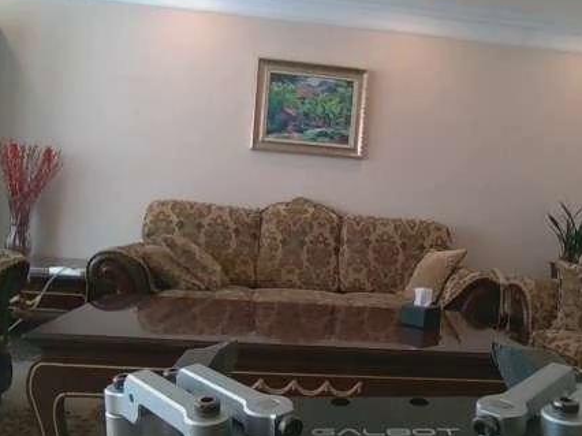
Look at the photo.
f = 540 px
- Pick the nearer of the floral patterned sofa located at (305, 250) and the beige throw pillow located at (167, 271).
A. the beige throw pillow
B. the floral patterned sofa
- A
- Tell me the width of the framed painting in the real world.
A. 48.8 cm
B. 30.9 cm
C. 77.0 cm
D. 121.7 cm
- C
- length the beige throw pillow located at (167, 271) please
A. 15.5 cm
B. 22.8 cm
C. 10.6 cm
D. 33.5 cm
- D
